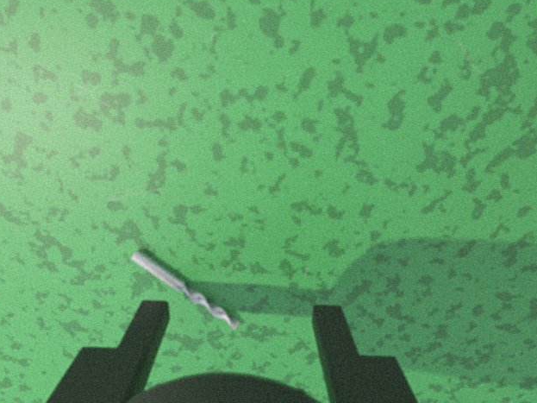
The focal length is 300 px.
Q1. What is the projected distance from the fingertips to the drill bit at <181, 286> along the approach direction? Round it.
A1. 1 centimetre

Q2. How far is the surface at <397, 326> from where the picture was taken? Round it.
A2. 15 centimetres

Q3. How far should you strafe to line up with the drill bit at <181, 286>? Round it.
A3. 3 centimetres to the left

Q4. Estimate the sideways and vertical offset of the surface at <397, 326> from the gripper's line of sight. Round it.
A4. 8 centimetres to the right, then 2 centimetres down

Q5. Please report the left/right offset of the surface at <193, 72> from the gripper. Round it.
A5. 2 centimetres to the left

